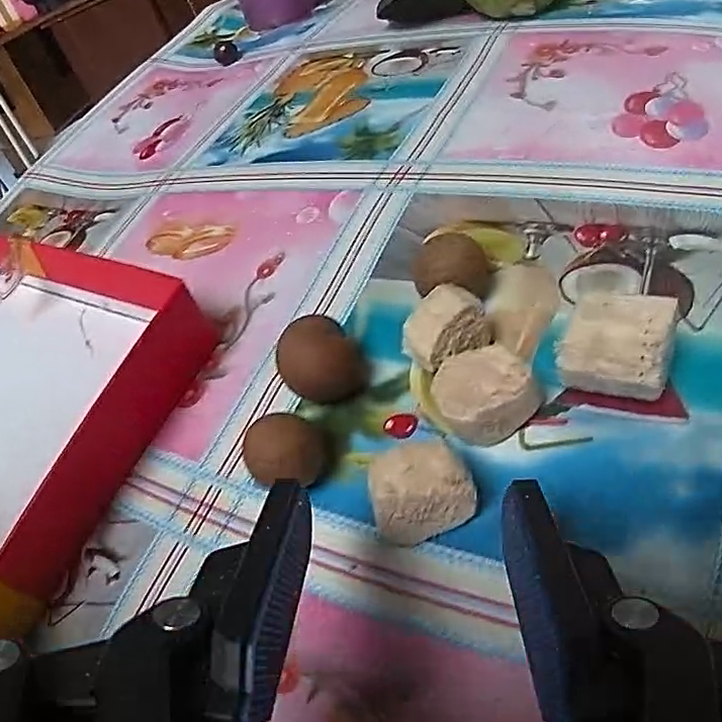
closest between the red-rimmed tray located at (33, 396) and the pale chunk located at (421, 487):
The pale chunk
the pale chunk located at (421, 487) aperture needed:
0.9 inches
